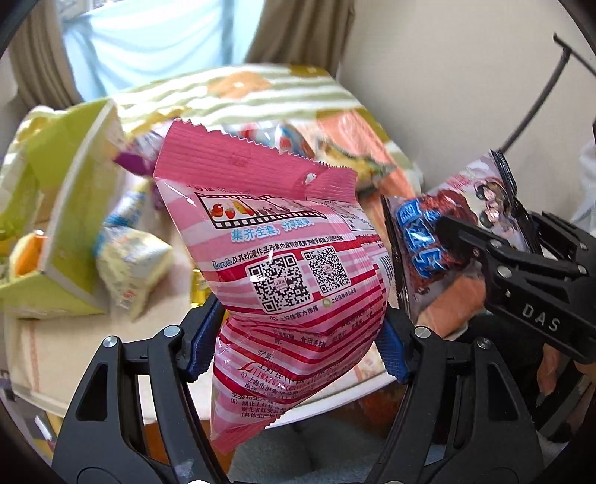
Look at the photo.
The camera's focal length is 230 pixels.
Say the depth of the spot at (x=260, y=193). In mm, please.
88 mm
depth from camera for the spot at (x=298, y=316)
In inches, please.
2.8 in
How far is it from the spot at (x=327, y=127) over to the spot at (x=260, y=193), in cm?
33.8 cm
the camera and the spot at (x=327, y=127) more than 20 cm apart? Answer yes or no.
yes
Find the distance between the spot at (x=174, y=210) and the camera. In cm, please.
6.7 cm
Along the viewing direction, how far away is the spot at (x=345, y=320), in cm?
7.4 cm
